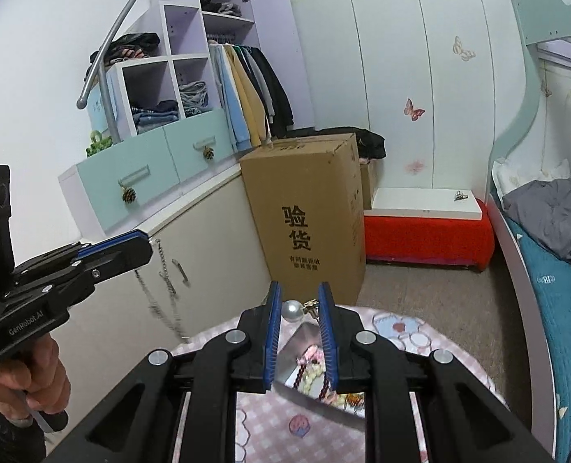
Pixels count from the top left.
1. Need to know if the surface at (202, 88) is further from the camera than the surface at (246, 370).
Yes
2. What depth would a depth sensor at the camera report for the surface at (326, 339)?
About 8.4 cm
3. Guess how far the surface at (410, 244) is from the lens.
About 126.2 cm
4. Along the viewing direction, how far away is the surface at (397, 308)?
About 117.1 cm
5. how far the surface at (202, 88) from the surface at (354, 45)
About 87.2 cm
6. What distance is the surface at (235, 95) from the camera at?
About 104.0 cm
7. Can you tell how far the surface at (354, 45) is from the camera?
About 111.8 cm
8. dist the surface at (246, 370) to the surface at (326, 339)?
About 3.1 cm
